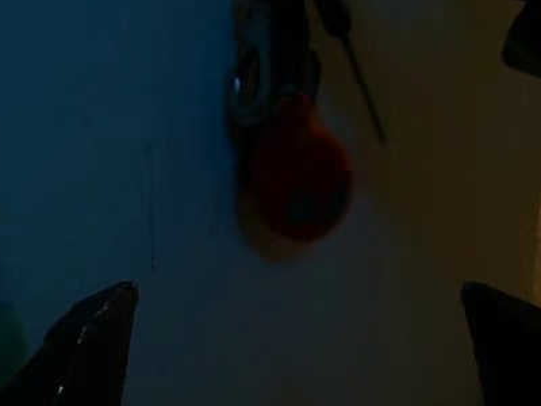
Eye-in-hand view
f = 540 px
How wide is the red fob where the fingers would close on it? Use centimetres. 3.8 cm
